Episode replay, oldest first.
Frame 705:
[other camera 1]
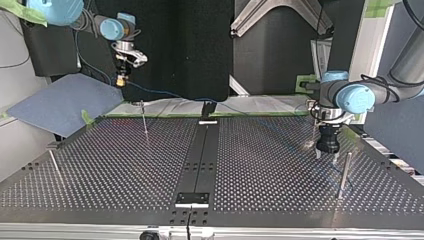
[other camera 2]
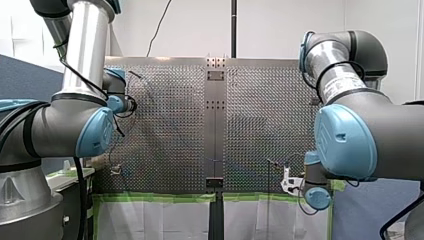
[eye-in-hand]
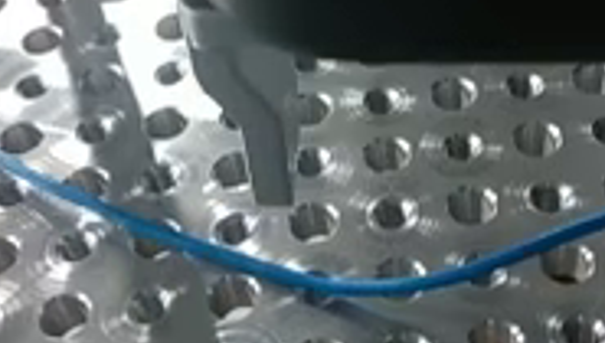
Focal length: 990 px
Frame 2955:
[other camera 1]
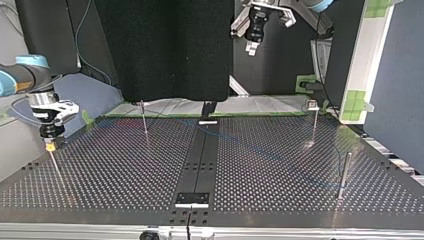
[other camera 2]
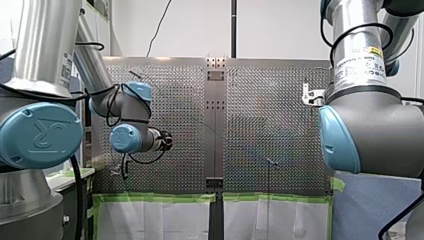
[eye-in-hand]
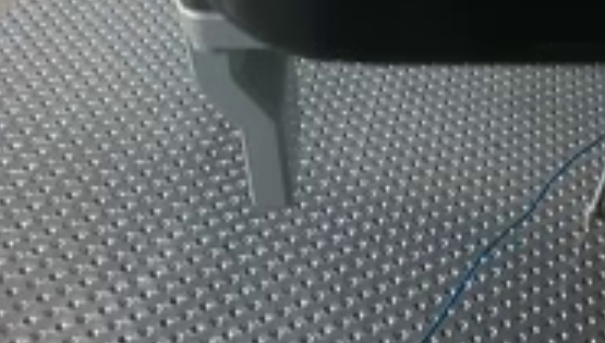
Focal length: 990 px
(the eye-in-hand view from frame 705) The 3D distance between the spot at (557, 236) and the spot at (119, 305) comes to 75 millimeters.
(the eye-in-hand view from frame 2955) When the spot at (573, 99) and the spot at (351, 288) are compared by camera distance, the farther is the spot at (573, 99).
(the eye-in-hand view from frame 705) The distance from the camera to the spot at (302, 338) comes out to 163 millimeters.
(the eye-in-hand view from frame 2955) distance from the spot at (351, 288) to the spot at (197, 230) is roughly 119 millimeters
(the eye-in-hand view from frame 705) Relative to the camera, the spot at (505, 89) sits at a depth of 192 millimeters.
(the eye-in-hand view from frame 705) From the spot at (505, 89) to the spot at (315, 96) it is 38 millimeters.
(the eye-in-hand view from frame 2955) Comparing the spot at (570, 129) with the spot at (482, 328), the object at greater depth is the spot at (570, 129).
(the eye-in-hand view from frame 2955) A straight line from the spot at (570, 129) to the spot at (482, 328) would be 275 millimeters long.
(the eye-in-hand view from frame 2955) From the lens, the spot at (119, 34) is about 909 millimeters away.
